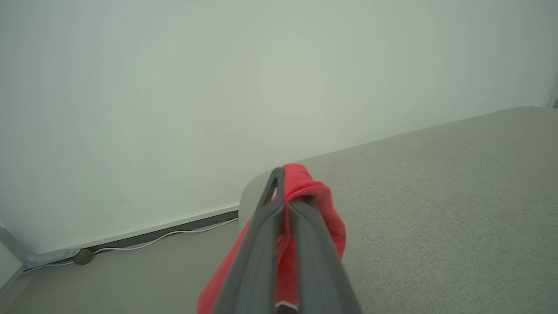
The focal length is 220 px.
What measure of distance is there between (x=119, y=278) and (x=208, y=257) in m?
0.316

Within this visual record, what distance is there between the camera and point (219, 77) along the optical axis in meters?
0.670

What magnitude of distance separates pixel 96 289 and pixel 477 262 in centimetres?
100.1

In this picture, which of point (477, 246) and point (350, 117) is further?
point (350, 117)

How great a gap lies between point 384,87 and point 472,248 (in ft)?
2.221

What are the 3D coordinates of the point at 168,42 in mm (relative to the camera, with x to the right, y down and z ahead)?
(-313, -322, 601)

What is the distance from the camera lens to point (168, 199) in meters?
0.817

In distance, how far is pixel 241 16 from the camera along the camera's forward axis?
605 millimetres

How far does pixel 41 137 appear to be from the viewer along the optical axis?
2.063ft

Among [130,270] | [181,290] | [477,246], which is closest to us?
[477,246]

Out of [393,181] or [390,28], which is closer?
[393,181]

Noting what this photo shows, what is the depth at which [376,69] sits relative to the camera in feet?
2.478

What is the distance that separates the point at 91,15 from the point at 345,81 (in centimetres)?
76.4

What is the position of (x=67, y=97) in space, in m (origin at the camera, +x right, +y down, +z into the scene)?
(-0.620, -0.171, 0.604)

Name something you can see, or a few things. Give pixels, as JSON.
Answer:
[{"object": "white cable", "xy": [175, 232]}]

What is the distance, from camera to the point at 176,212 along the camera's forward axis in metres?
0.849

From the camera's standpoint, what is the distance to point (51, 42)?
54.0 centimetres

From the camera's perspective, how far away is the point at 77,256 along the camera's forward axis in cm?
78.1
